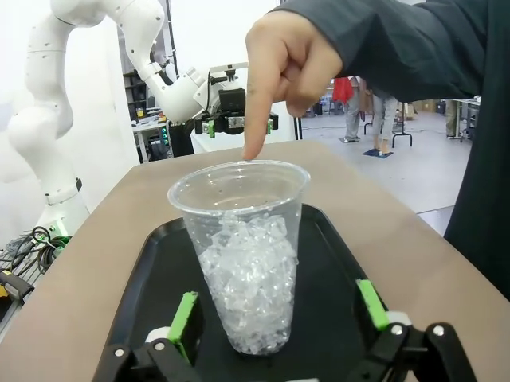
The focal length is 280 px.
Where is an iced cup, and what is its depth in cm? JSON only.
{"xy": [231, 248], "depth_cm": 16.2}
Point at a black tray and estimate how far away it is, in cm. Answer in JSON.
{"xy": [323, 349], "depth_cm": 21.8}
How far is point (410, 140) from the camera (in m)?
3.95
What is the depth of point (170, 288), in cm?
31.2
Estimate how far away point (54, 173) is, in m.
0.60
